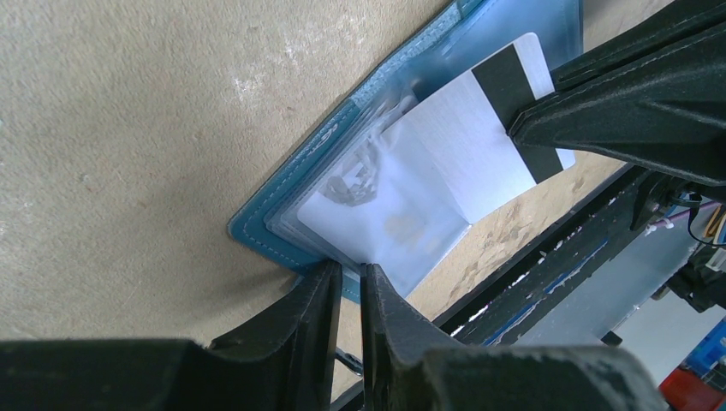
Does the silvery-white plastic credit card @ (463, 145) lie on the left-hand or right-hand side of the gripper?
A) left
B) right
B) right
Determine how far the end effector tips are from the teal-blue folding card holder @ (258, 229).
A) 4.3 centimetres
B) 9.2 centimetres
A) 4.3 centimetres
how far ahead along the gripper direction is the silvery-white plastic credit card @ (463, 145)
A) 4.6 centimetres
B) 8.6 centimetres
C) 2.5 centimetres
C) 2.5 centimetres
